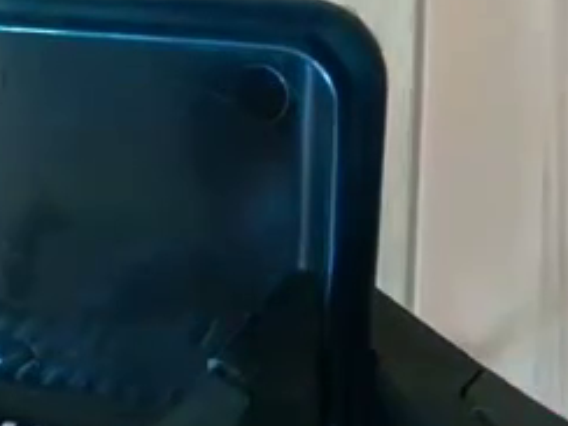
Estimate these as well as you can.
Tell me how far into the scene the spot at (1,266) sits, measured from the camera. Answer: 17.6 cm
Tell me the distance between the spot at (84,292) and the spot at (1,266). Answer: 2.2 cm
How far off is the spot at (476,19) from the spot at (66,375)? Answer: 21.7 cm
